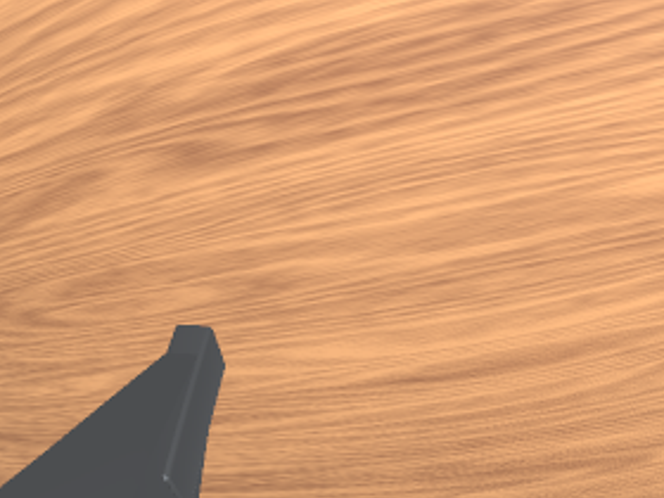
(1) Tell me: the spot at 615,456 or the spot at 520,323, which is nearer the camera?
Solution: the spot at 520,323
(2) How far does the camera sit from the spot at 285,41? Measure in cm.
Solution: 17 centimetres
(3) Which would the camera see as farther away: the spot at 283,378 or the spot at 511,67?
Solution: the spot at 283,378
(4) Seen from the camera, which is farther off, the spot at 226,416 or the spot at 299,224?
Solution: the spot at 226,416
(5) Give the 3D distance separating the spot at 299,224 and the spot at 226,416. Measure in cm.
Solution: 13 centimetres
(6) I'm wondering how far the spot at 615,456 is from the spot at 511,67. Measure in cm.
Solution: 22 centimetres
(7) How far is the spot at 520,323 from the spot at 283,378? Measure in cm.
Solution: 11 centimetres
